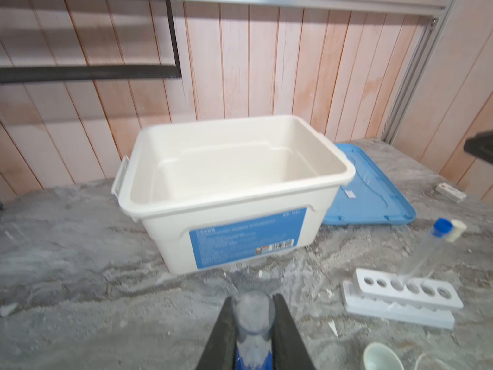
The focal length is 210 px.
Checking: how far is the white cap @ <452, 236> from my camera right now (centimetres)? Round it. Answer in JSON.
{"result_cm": 25}
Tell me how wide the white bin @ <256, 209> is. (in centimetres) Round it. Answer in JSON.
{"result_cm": 32}
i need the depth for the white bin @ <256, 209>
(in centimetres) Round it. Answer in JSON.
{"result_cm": 30}
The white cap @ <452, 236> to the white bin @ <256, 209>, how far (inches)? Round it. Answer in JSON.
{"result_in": 9}
